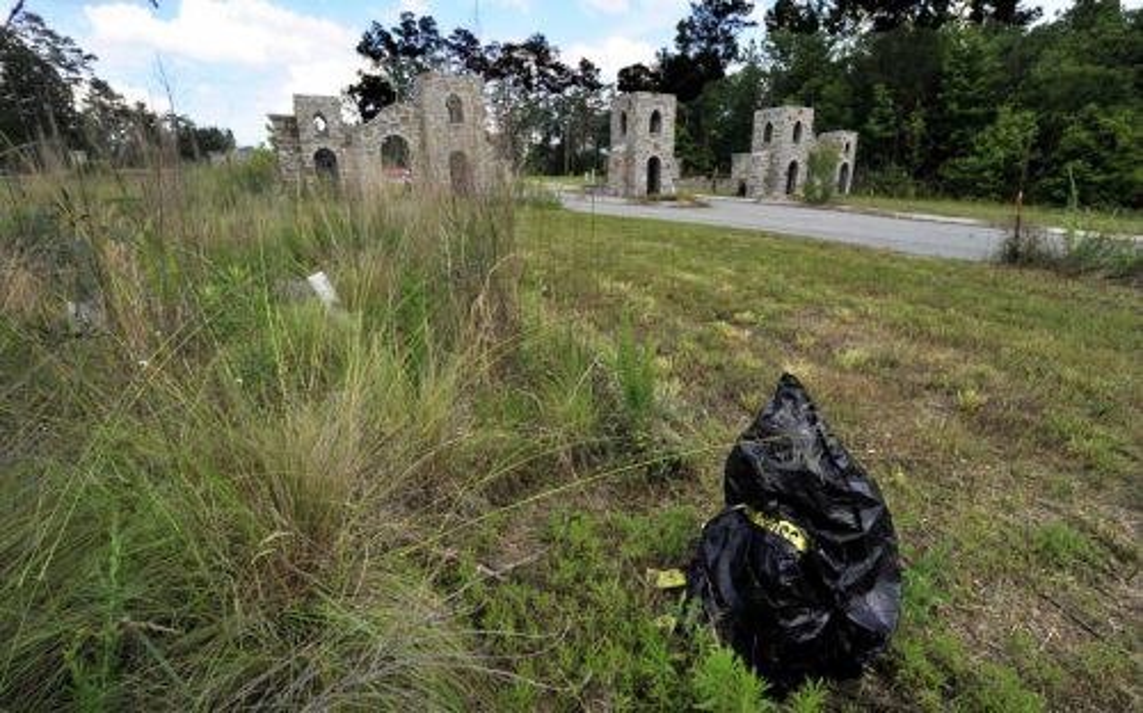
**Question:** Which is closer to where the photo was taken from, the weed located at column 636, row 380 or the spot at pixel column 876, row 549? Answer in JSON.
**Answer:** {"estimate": "spot at pixel column 876, row 549"}

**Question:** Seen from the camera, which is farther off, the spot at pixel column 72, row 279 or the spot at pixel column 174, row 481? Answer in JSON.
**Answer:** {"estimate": "spot at pixel column 72, row 279"}

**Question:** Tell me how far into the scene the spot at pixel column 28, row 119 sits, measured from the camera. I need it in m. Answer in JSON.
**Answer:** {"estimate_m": 2.43}

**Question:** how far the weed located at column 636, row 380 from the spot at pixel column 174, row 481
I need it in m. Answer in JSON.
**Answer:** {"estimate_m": 1.60}

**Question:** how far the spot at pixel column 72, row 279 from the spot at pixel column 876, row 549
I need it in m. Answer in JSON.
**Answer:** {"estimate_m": 2.62}

